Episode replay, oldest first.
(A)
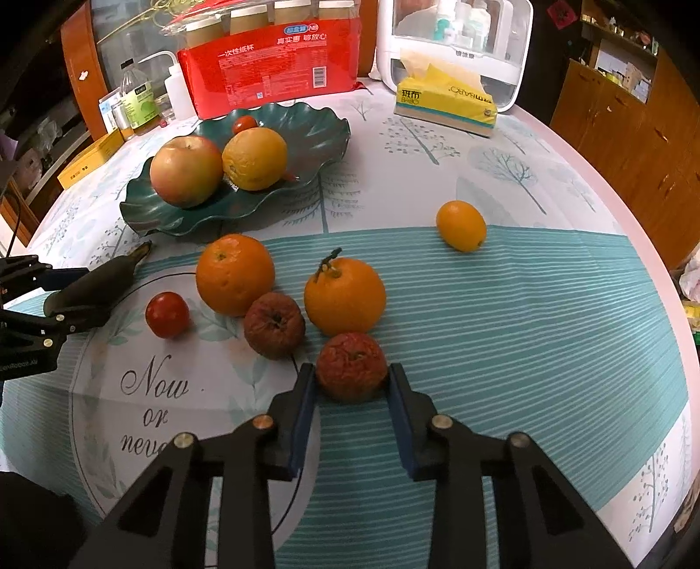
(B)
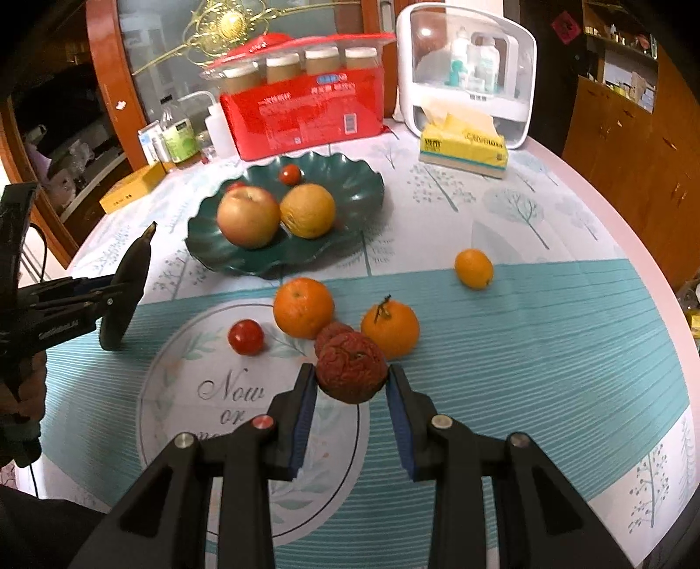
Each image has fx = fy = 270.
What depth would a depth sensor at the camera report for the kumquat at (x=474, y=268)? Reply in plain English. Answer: The camera is separated from the kumquat at (x=474, y=268) by 0.199 m.
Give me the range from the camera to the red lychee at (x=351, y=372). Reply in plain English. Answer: The red lychee at (x=351, y=372) sits 0.105 m from the camera.
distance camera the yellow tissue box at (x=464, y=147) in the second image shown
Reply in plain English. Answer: The estimated depth of the yellow tissue box at (x=464, y=147) in the second image shown from the camera is 0.313 m.
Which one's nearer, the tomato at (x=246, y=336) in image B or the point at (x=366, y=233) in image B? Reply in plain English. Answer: Looking at the tomato at (x=246, y=336) in image B and the point at (x=366, y=233) in image B, what sits nearer the lens is the tomato at (x=246, y=336) in image B.
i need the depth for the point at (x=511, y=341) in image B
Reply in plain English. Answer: The camera sees the point at (x=511, y=341) in image B at a depth of 0.181 m.
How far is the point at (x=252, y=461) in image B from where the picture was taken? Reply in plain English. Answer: The estimated depth of the point at (x=252, y=461) in image B from the camera is 0.058 m.
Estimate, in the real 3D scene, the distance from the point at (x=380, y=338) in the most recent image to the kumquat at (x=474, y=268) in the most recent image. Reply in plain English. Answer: The actual distance between the point at (x=380, y=338) in the most recent image and the kumquat at (x=474, y=268) in the most recent image is close to 0.100 m.
